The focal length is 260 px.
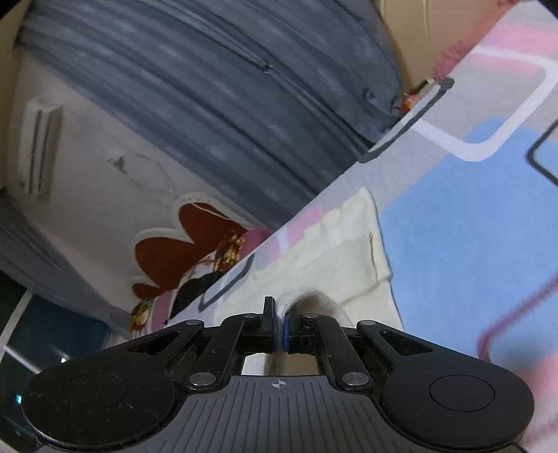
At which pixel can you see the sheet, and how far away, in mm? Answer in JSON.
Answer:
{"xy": [471, 209], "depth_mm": 229}

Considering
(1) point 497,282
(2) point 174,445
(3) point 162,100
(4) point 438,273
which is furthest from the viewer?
(3) point 162,100

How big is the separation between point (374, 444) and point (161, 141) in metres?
1.47

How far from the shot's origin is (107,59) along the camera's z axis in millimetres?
881

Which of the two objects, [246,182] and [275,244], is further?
[246,182]

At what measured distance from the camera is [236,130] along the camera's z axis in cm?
119.9

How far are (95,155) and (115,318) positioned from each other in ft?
4.53

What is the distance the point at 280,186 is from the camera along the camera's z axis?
54.24 inches

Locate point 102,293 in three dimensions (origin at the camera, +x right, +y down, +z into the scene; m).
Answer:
(-1.610, 0.477, 1.924)

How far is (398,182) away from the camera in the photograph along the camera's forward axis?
13.93 inches

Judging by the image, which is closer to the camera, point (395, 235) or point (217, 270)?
point (395, 235)

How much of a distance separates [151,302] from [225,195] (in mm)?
1002

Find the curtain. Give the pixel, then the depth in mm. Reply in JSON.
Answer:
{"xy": [209, 104], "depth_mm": 1106}

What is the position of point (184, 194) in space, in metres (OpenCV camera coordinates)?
(-0.600, -0.297, 1.547)

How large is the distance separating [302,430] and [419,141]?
43.3 centimetres

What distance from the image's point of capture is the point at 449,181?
0.893ft

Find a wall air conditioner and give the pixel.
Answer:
(42,146)

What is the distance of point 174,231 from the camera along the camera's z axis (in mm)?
1674

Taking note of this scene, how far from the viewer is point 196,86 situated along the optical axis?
104.4 centimetres

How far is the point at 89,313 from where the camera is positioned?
1697 mm
